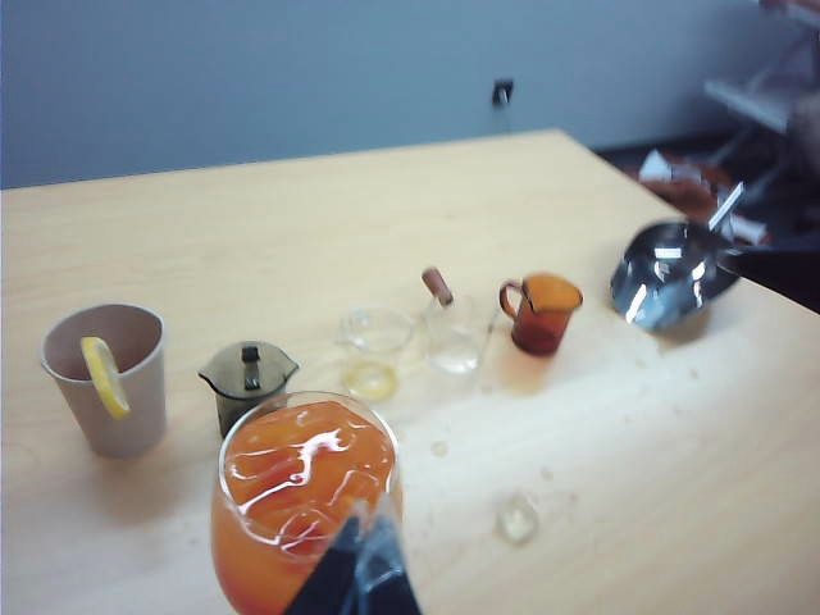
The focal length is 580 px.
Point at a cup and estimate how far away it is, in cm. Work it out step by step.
Position in the image: (132, 329)
Edge pixels: (101, 305), (105, 455)
Span in pixels = √((105 − 101)² + (455 − 305)²) = 150 px
True span ≈ 10.6 cm
Depth = focal length × true span / span in pixels = 580 × 10.6 / 150 = 41.0 cm
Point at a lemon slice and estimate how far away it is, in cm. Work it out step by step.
Position in the image: (100, 364)
Edge pixels: (91, 337), (121, 418)
Span in pixels = √((121 − 91)² + (418 − 337)²) = 86 px
True span ≈ 5.1 cm
Depth = focal length × true span / span in pixels = 580 × 5.1 / 86 = 34.4 cm
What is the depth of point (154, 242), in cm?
62.3
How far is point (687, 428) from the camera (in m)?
0.53
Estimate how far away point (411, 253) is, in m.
0.68
